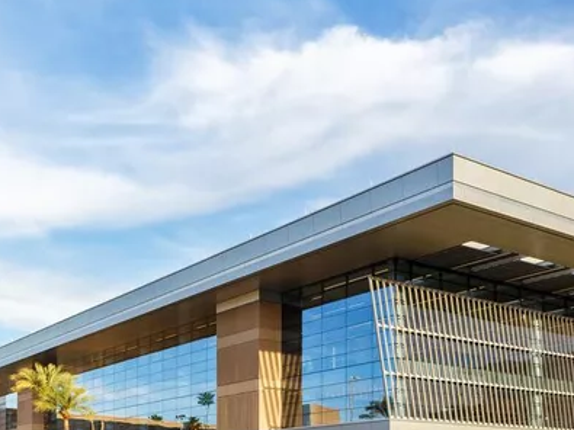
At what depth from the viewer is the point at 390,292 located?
56.4 metres

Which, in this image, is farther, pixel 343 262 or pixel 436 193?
pixel 343 262

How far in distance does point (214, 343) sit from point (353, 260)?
2100 centimetres

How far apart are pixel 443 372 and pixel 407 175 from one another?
591 inches

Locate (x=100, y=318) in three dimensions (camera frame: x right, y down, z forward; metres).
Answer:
(-13.52, 7.58, 76.05)

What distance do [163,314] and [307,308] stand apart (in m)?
11.7

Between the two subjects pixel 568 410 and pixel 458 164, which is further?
pixel 568 410

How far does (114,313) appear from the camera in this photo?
243ft

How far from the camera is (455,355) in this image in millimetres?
58503

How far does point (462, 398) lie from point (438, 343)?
3.49 m

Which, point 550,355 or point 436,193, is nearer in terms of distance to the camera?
point 436,193

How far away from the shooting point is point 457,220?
48.1 m

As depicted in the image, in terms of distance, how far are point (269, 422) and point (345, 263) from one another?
468 inches

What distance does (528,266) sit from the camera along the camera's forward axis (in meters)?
58.9

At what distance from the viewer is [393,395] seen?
54132 millimetres

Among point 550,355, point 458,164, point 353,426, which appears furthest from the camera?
point 550,355

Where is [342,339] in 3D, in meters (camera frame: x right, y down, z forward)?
(3.21, 7.22, 59.95)

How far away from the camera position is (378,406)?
56.0 metres

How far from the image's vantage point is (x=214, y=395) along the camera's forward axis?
74069 millimetres

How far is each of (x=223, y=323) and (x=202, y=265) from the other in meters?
6.04

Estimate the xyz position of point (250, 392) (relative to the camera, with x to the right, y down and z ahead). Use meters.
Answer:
(-2.22, 10.94, 63.66)

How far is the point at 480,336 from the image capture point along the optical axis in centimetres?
6046

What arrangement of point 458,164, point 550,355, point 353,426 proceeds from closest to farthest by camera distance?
point 458,164 < point 353,426 < point 550,355
